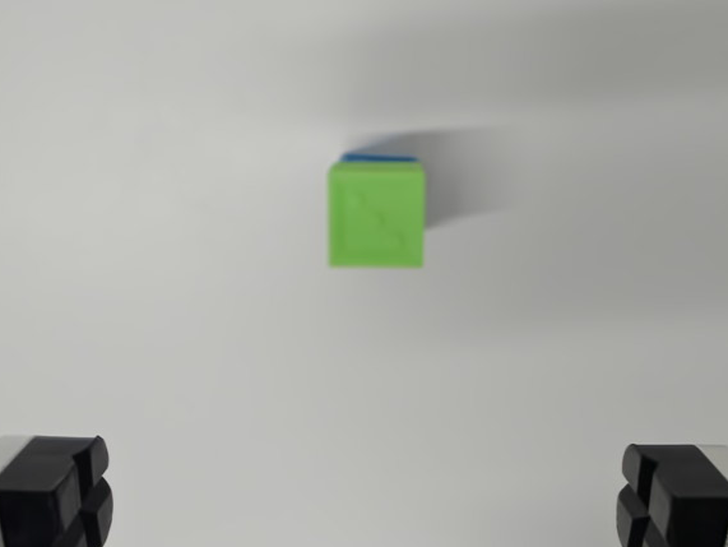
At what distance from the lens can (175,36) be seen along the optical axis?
438mm

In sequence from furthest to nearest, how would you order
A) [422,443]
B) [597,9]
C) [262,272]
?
1. [422,443]
2. [262,272]
3. [597,9]

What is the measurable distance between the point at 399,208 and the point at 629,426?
0.939ft

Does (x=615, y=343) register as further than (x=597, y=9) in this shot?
Yes

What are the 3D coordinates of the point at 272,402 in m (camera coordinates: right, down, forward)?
(-0.072, 0.101, 0.507)

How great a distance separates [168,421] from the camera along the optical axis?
1.687 feet

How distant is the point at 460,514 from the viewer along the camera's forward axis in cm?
52.9

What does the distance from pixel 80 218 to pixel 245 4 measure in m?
0.19

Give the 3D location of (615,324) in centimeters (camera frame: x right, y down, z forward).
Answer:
(18.9, 3.8, 48.2)

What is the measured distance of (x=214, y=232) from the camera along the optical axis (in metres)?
0.47

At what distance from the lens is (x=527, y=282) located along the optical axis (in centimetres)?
47.5

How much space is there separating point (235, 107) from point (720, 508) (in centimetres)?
41.0

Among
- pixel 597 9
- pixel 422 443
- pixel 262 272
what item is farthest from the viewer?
pixel 422 443

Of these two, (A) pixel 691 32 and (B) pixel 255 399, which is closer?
(A) pixel 691 32

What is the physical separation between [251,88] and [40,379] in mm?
278

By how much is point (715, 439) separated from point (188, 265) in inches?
16.94

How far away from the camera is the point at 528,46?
1.418 feet

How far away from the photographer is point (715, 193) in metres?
0.45

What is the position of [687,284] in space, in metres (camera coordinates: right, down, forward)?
(0.238, 0.008, 0.472)

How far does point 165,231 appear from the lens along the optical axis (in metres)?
0.47

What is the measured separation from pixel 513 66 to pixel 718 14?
0.445 ft

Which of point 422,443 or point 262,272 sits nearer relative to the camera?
point 262,272

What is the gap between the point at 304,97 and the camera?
17.53 inches
